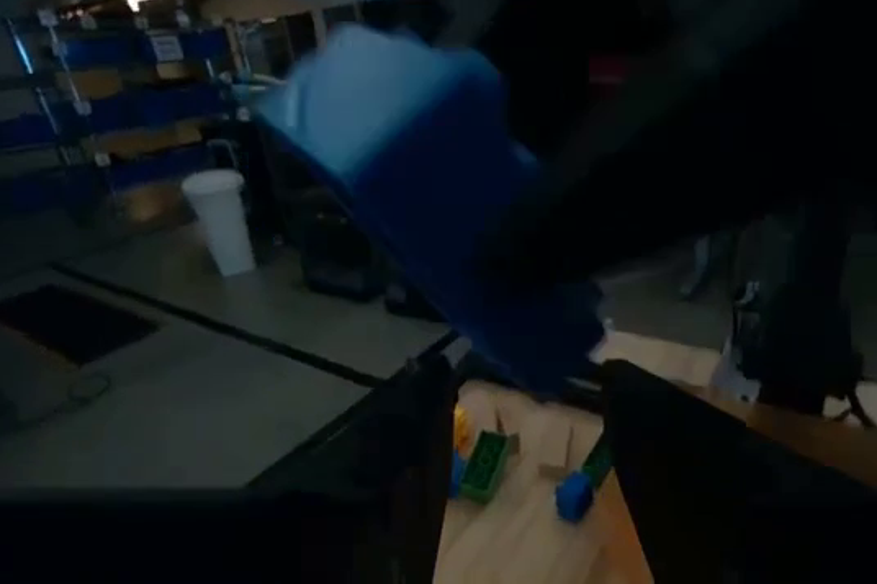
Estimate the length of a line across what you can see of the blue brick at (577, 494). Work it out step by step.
Physical size ≈ 4.0 cm
Edges: (558, 514), (589, 482)
Size in pixels = √((589 - 558)² + (514 - 482)²) = 45 px
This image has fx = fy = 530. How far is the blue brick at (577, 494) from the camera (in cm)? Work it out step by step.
Distance = focal length · physical size / size in pixels = 530 · 4.0 / 45 = 47.1 cm
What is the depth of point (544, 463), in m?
0.55
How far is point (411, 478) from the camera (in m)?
0.07
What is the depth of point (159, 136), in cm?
378.1
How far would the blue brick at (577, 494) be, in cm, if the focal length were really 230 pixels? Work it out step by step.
Distance = focal length · physical size / size in pixels = 230 · 4.0 / 45 = 20.4 cm
